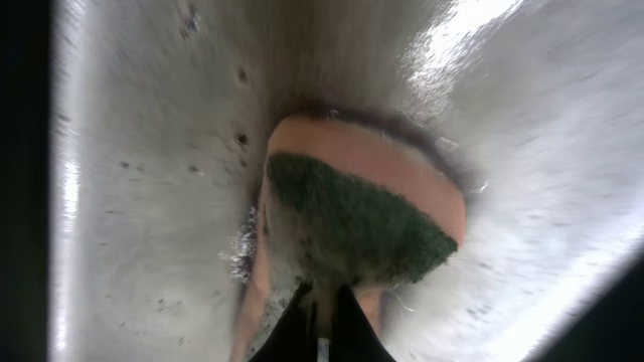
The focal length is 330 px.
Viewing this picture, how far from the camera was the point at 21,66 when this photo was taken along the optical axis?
79 mm

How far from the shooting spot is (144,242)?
112 mm

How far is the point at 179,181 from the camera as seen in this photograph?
10.1 centimetres

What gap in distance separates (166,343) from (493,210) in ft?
0.438

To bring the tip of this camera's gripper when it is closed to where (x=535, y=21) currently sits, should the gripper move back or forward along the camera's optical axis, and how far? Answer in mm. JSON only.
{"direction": "back", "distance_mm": 20}

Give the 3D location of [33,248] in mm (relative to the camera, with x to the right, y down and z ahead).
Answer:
(-94, 22, 105)

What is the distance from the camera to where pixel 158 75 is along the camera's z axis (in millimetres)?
87

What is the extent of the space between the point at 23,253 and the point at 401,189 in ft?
0.389

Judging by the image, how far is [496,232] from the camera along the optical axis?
0.327ft

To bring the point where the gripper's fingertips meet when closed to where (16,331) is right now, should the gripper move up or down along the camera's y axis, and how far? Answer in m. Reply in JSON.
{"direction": "down", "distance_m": 0.019}

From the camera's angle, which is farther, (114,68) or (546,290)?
(546,290)

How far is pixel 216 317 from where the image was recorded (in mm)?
125

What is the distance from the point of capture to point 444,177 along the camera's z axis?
0.093m

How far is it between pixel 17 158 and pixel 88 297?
0.063 metres

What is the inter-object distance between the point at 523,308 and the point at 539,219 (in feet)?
0.115

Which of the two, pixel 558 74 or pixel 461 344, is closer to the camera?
pixel 558 74

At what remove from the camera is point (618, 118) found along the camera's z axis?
8.4 cm

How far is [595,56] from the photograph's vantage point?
7.8 centimetres

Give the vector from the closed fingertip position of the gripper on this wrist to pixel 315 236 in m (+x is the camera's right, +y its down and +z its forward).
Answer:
(-0.001, -0.018, -0.003)

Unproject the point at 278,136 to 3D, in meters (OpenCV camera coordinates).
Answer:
(-0.012, -0.013, 0.091)

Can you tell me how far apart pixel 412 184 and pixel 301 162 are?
0.104ft

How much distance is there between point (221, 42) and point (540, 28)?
0.077 m

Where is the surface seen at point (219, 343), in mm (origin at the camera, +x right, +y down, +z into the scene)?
(-42, 65, 131)

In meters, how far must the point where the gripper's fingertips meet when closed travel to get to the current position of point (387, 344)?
0.047

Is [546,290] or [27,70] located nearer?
[27,70]
